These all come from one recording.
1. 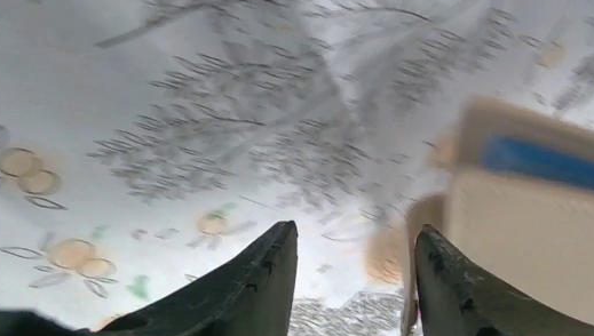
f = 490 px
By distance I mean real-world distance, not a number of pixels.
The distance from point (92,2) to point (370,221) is 12 centimeters.
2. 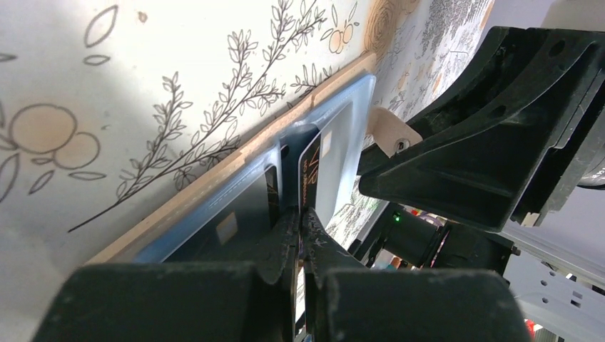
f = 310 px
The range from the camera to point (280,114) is 12 centimeters.
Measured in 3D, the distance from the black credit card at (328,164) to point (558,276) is 34 centimeters.
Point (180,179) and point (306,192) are 6 centimeters apart.
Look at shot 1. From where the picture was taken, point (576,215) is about 10 centimeters away.
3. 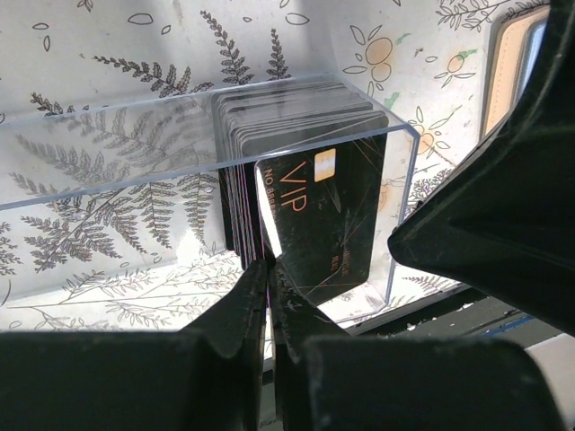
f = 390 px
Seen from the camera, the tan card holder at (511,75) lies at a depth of 20 centimeters.
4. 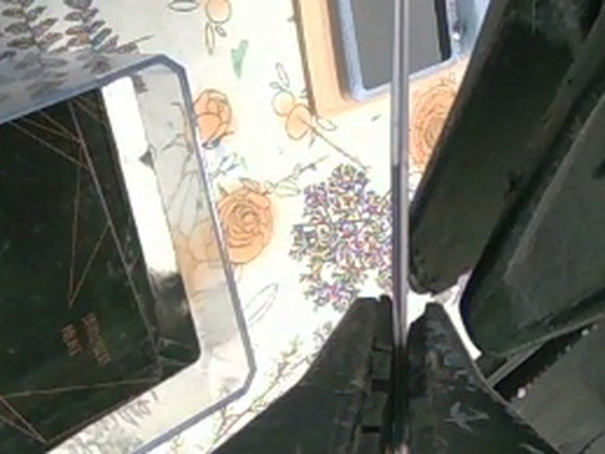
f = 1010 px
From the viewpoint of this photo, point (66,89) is 23 centimeters away.
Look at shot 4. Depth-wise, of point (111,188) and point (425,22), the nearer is point (111,188).
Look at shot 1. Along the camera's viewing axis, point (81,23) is 12 centimeters out.
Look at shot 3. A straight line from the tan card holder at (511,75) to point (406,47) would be 6 centimeters long.
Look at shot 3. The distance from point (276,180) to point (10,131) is 11 centimeters.
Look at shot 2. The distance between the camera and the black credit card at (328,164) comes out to 16 centimeters.
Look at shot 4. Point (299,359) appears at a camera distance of 38 centimeters.
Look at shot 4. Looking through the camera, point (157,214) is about 27 centimeters away.
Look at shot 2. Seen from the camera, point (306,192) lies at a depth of 14 centimeters.
